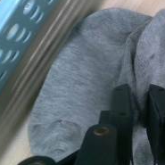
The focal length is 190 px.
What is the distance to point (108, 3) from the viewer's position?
0.15 metres

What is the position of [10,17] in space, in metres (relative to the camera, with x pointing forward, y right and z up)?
(0.075, -0.025, 0.023)

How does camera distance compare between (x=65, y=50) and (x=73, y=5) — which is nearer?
(x=65, y=50)

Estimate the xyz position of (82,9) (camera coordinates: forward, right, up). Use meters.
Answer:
(0.155, 0.001, 0.057)

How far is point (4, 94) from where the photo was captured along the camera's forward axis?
6.36 inches

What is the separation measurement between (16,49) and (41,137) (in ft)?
0.20

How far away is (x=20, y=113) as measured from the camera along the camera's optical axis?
0.16 metres

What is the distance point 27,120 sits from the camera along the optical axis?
0.540 feet

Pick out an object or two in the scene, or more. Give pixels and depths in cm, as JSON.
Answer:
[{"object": "grey sock", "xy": [109, 70], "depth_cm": 13.7}]

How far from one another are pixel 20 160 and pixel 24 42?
0.10 metres

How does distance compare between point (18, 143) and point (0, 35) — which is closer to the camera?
point (0, 35)

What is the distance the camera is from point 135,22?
12.1 cm

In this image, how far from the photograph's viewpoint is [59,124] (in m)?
0.14

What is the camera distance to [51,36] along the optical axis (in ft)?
0.52

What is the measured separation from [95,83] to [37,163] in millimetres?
79

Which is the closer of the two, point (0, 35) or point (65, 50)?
point (0, 35)

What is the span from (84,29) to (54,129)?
0.231 feet

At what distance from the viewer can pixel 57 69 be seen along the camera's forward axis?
0.12m
